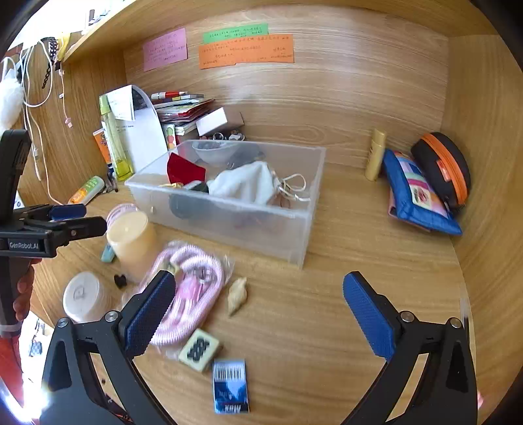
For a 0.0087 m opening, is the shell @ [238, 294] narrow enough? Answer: no
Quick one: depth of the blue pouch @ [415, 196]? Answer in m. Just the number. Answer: 0.212
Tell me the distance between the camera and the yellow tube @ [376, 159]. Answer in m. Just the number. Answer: 0.316
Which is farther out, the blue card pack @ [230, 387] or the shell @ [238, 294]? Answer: shell
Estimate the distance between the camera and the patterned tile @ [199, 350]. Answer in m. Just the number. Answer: 0.137
